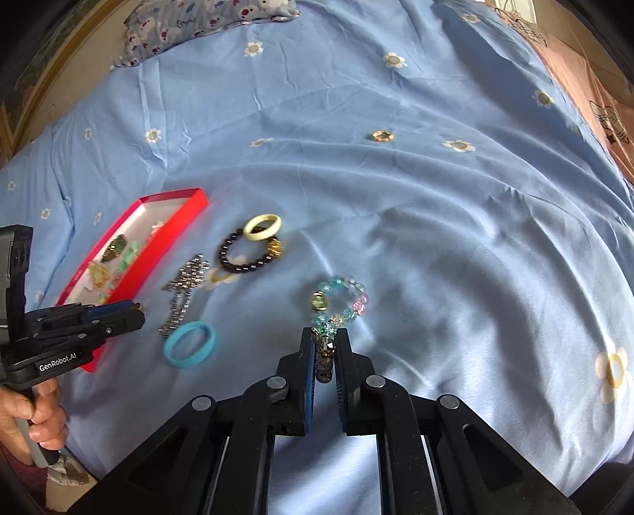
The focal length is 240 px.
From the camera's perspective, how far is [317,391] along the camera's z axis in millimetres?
114

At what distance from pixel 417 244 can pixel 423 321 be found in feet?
0.200

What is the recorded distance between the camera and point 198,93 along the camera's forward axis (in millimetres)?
414

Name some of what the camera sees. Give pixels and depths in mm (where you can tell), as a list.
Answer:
- patterned pillow (206, 23)
- small gold ring (382, 136)
- blue flowered sheet (455, 221): 167 mm
- crystal bead bracelet (340, 300)

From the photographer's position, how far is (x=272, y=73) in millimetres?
399

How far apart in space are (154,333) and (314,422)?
0.156 m

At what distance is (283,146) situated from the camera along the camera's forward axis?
342 millimetres

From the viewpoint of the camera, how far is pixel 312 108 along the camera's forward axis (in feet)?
1.305

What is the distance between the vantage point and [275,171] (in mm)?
278

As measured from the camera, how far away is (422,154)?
245mm

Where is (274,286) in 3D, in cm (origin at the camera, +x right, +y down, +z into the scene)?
(-3.4, 1.0, 17.3)

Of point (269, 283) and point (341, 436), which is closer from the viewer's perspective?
point (341, 436)

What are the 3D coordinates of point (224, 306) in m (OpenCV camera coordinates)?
(-0.073, 0.026, 0.171)

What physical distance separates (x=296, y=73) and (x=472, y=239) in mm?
500

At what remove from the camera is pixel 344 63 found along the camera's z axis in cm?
37.1

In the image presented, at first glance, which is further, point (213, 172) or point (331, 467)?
point (213, 172)

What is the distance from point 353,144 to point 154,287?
11.35 inches

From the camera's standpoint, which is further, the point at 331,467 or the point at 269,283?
the point at 269,283
